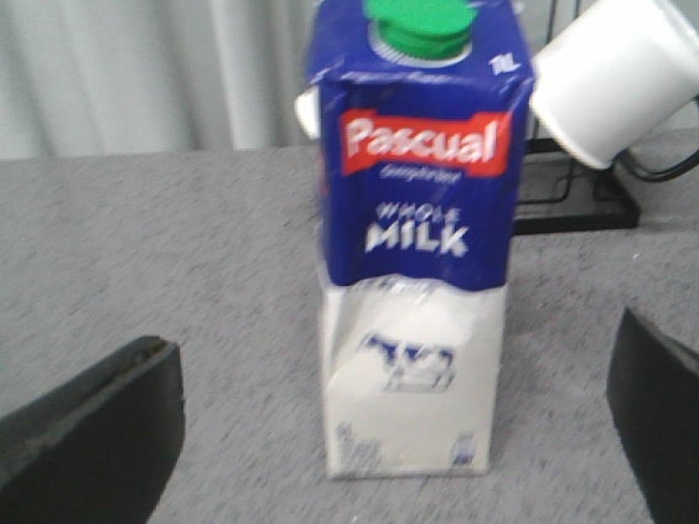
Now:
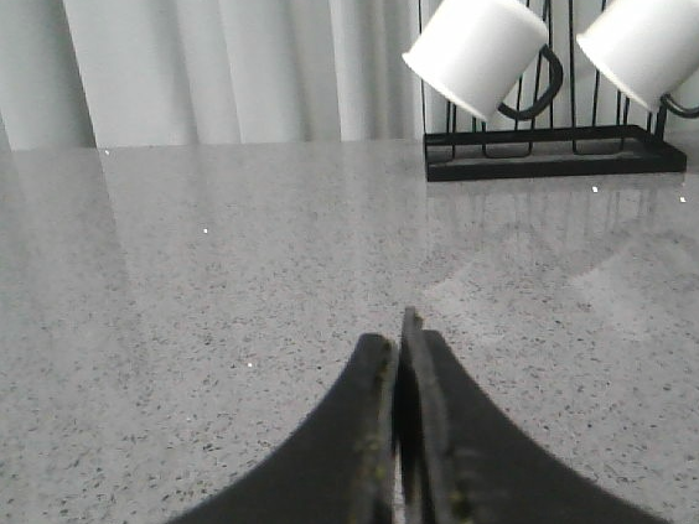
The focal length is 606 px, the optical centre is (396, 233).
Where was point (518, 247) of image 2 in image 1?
hidden
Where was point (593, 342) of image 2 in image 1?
out of view
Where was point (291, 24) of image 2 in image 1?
[154, 7]
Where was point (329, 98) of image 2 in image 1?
[214, 97]
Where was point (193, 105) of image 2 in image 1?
[37, 110]
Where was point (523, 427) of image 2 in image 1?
out of view
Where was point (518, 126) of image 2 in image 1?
hidden
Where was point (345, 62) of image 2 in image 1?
[229, 58]
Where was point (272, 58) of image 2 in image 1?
[132, 53]
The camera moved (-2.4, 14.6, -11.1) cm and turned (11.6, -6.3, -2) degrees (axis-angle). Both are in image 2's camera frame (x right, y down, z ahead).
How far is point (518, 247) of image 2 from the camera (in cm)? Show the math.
Same point in image 1: hidden, so can't triangulate
Depth: about 39.9 cm
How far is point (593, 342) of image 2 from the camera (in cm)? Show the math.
Same point in image 1: out of view, so can't triangulate
Depth: about 29.1 cm
